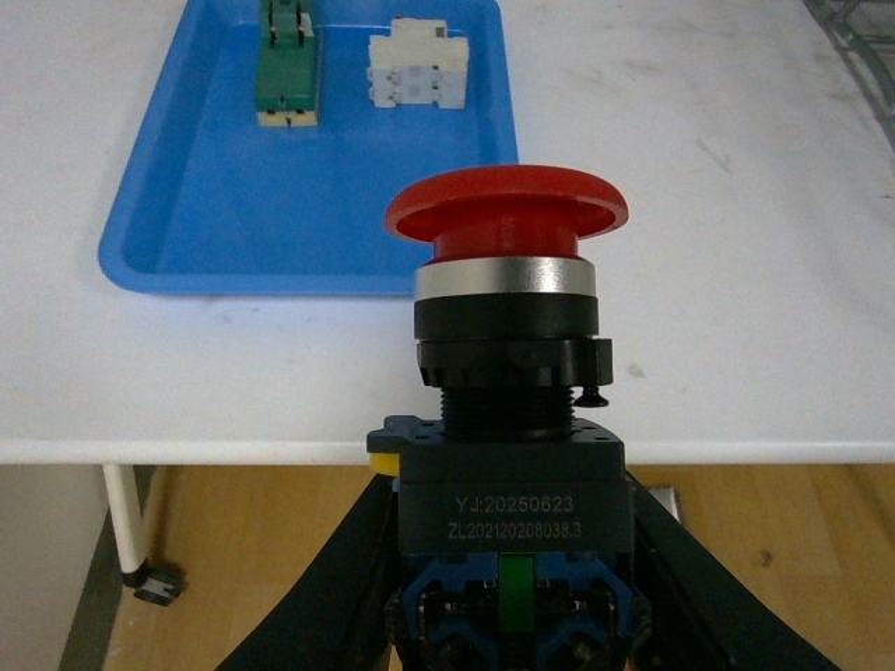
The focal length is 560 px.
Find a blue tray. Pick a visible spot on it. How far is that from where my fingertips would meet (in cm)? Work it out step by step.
Where the fingertips would meet: at (496, 461), depth ≈ 10.2 cm
Blue tray: at (188, 203), depth ≈ 39.2 cm
Ahead = object depth − fingertip depth = 39.2 − 10.2 = 29.0 cm
Right of the fingertips ≈ -19.2 cm
Down from the fingertips ≈ -12.1 cm
Total distance = √(ahead² + right² + down²) = √(29.0² + (-19.2)² + (-12.1)²) = 36.8 cm
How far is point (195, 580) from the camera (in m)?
0.99
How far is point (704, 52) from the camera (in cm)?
53.5
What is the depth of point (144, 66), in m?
0.47
